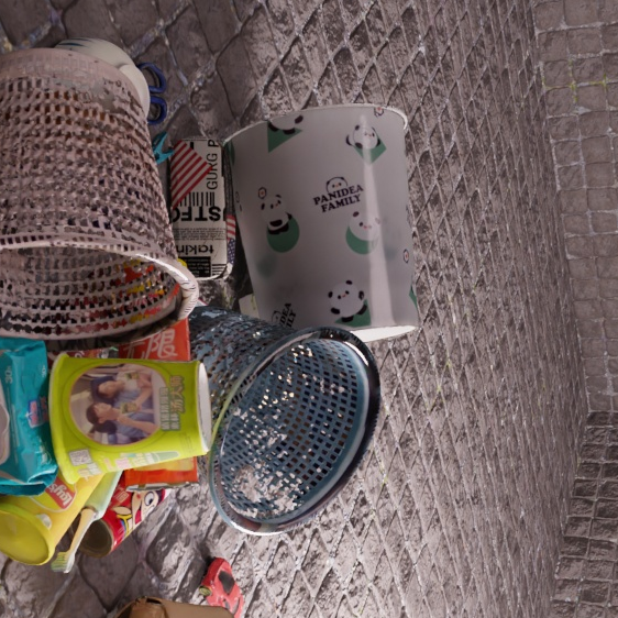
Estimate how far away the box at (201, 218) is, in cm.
117.5
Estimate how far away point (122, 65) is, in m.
0.938
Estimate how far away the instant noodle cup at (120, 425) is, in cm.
85.8
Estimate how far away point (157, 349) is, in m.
0.910
